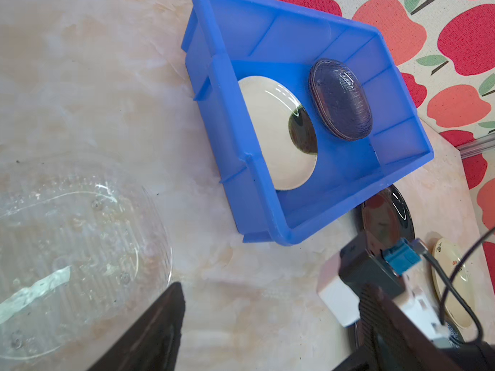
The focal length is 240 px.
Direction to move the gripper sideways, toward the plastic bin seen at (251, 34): left.
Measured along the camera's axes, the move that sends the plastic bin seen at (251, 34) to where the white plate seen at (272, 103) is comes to 27 mm right, 74 mm down and 42 mm forward.
